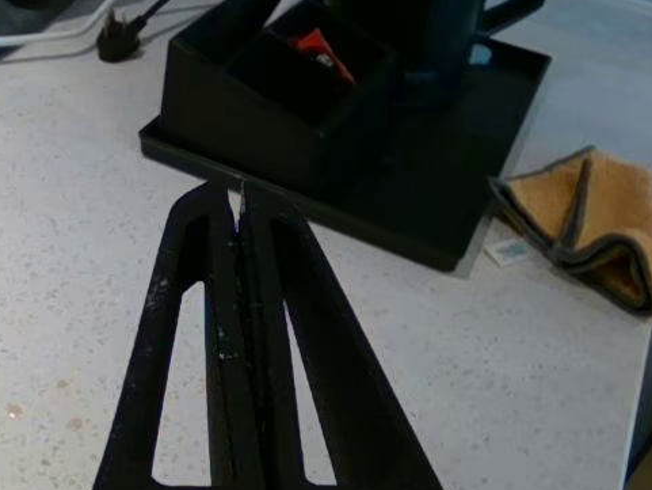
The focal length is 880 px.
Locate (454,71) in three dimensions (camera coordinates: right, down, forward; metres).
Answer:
(0.099, -0.139, 0.732)

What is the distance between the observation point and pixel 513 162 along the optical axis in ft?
2.29

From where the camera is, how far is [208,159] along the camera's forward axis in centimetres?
59.5

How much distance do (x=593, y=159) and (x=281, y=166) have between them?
24.4cm

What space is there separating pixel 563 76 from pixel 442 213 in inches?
10.80

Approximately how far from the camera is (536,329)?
0.57 meters

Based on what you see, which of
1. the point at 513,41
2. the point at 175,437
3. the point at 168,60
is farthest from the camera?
the point at 513,41

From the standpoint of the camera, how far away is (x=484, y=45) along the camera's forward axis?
816 millimetres

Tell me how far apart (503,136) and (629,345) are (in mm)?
211

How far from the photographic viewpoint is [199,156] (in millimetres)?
596

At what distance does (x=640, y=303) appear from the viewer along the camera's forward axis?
1.917ft

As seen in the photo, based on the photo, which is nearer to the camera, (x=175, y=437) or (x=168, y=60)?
(x=175, y=437)

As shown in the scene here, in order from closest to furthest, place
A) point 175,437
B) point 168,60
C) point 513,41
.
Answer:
1. point 175,437
2. point 168,60
3. point 513,41

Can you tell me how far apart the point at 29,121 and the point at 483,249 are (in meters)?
0.33

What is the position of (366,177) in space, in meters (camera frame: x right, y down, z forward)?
(0.026, -0.049, 0.636)

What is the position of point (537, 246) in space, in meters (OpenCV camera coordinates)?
(0.137, 0.000, 0.621)

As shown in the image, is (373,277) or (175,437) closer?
(175,437)

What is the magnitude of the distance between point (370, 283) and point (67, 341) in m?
0.20

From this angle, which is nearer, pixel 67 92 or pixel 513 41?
pixel 67 92

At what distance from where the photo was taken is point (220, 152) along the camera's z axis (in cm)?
59.6

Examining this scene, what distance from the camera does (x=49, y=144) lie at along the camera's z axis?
1.952ft

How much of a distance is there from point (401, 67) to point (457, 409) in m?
0.31

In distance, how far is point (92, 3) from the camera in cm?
76.8
